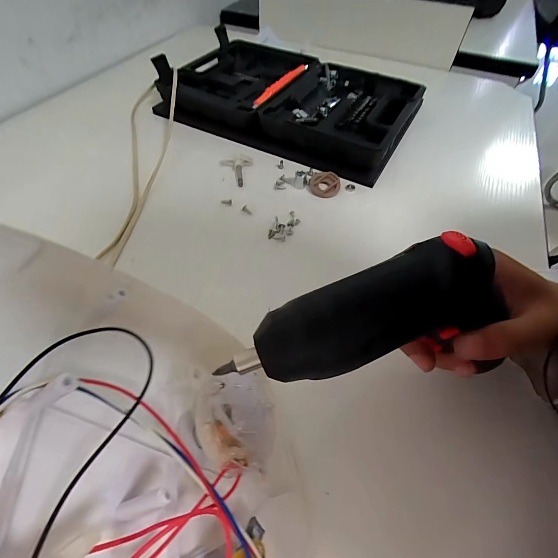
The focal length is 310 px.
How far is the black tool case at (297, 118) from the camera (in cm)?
46.7
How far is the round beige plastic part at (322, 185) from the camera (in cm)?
36.1
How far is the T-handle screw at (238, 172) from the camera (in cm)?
37.3
